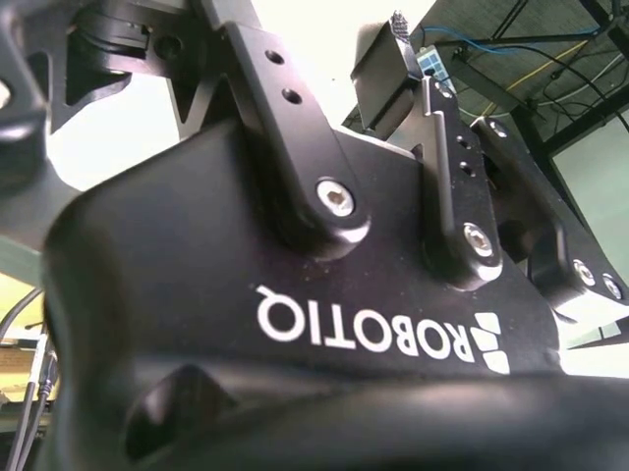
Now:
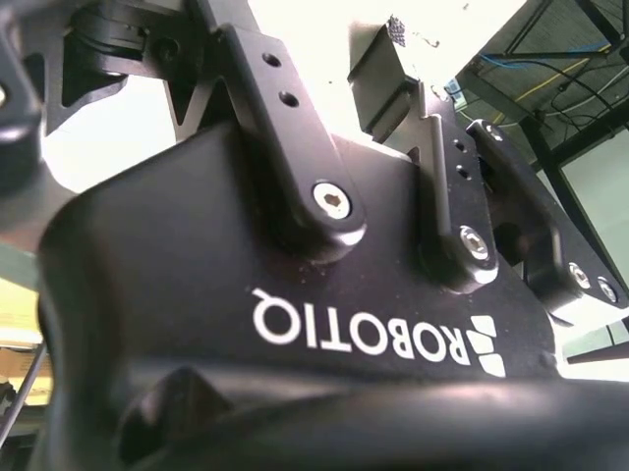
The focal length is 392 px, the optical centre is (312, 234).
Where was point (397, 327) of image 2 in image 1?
moved
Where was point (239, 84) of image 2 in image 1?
on the gripper
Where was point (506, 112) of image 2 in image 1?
[497, 101]
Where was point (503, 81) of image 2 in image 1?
[493, 69]
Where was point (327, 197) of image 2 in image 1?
moved
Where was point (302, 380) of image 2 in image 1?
moved
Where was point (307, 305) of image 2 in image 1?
moved
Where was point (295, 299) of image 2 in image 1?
moved
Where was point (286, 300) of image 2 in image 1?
moved
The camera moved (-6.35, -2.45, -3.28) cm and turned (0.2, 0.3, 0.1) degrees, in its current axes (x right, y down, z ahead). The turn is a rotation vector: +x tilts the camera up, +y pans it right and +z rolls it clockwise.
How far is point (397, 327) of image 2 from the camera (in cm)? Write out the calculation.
In image 1: it moved, so can't triangulate
Depth by eye ≈ 7.7 cm
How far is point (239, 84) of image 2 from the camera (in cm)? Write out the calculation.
In image 1: it moves with the camera, so can't triangulate
Depth by eye ≈ 8.9 cm
